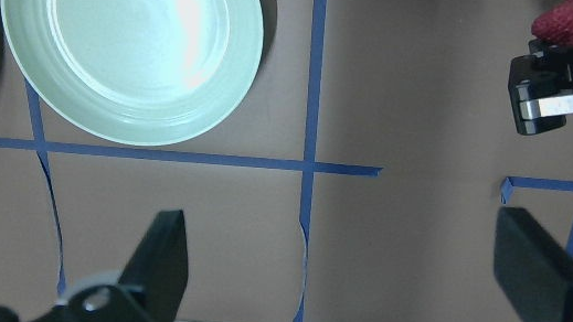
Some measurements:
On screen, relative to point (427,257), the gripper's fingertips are higher.
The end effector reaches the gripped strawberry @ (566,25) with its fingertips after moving 0.141 m to the right, 0.049 m up and 0.162 m forward.
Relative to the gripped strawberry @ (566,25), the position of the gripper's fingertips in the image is lower.
